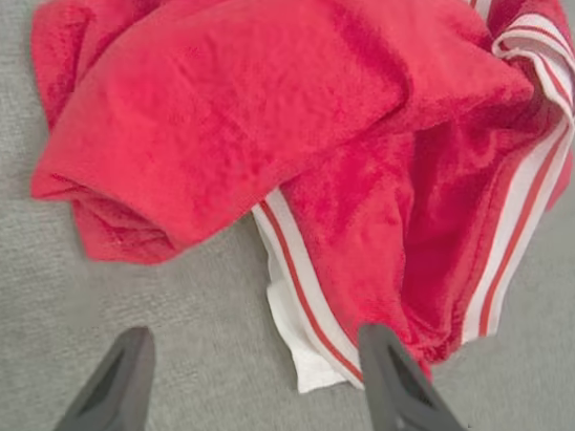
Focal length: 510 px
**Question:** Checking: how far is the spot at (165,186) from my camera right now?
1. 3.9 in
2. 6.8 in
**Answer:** 2

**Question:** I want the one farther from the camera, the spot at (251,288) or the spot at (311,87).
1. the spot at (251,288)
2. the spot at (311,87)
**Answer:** 1

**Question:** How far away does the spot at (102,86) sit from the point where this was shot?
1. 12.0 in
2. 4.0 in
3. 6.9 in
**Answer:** 3

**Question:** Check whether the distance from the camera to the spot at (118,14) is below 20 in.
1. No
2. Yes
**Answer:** 2

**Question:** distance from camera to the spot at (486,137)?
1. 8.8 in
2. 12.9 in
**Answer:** 1

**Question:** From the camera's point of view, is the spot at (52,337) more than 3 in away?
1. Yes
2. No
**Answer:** 1

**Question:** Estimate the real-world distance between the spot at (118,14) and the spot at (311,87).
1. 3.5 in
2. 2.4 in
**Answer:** 1

